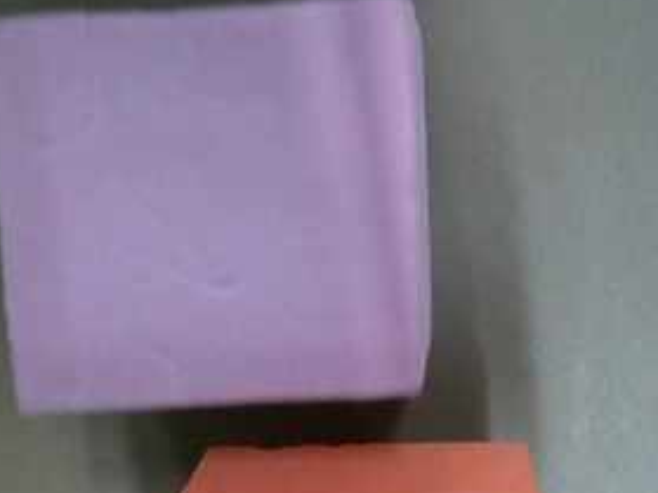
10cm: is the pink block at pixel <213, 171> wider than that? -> no
